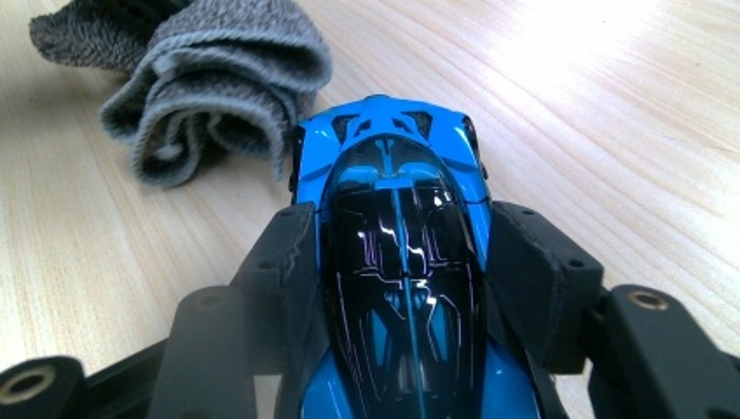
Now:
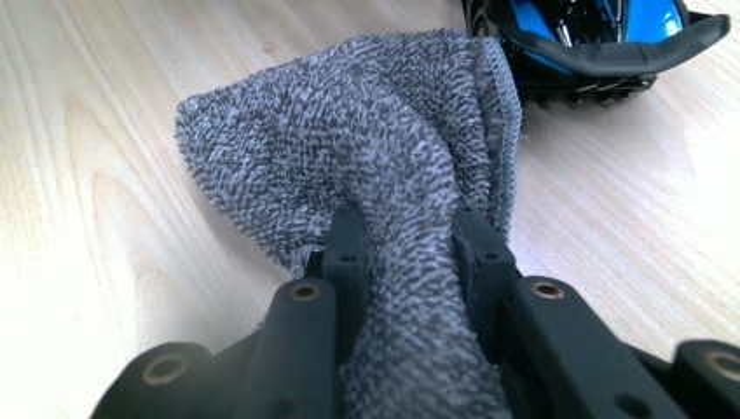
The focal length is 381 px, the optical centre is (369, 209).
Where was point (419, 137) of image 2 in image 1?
out of view
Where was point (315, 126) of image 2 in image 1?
out of view
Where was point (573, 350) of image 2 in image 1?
on the gripper
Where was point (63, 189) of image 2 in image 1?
out of view
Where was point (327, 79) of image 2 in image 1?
out of view
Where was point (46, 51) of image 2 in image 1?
out of view
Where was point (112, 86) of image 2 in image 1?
out of view
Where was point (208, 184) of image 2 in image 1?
out of view
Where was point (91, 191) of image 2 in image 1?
out of view
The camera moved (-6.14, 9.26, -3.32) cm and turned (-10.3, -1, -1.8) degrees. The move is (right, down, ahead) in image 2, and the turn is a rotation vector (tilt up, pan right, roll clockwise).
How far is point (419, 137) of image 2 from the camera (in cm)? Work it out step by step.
Match in image 1: out of view, so can't triangulate
Depth by eye ≈ 9.4 cm
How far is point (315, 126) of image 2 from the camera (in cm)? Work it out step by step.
Match in image 1: out of view, so can't triangulate
Depth by eye ≈ 10.0 cm
